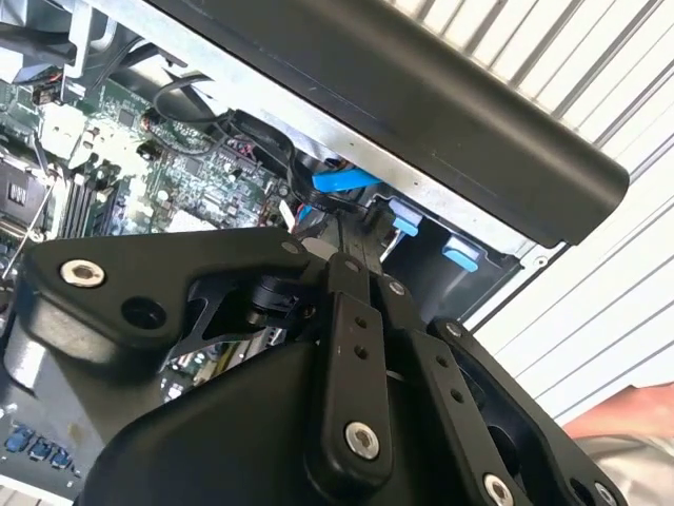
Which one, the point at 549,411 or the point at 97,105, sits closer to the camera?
the point at 97,105

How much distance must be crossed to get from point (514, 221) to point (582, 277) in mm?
245

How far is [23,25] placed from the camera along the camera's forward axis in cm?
21.2

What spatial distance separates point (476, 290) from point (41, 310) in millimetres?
178

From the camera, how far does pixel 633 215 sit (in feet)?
1.049

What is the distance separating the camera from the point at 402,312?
0.394 ft

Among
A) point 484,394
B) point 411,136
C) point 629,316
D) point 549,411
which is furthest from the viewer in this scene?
point 549,411

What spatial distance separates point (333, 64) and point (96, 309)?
0.356 ft

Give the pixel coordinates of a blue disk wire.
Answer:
(341, 179)

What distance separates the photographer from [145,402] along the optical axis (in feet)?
0.227

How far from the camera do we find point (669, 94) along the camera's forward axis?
10.67 inches

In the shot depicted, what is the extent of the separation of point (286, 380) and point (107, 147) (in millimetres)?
327

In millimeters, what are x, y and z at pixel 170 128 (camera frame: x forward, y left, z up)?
(318, 127, 94)

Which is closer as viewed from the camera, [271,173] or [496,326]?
[271,173]

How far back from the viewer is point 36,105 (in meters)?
0.316

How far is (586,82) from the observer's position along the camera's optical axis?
27.3cm

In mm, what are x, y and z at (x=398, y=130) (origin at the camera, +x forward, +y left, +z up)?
(147, -22, 43)

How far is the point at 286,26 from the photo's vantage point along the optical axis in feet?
0.441
